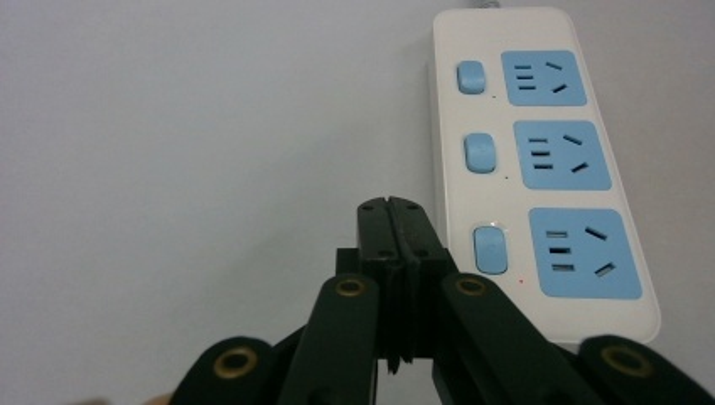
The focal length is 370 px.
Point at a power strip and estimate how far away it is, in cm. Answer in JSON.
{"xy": [537, 228], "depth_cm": 14.0}
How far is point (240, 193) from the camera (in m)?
0.187
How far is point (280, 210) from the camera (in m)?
0.182
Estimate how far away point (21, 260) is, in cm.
17.8
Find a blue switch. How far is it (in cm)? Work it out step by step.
Position in the image: (489, 243)
Endpoints: (487, 226), (493, 273)
Size in pixels = sqrt((493 - 487)^2 + (273 - 226)^2) = 47 px
Real size: about 1.8 cm
Depth = focal length * real size / size in pixels = 370 * 1.8 / 47 = 14.2 cm
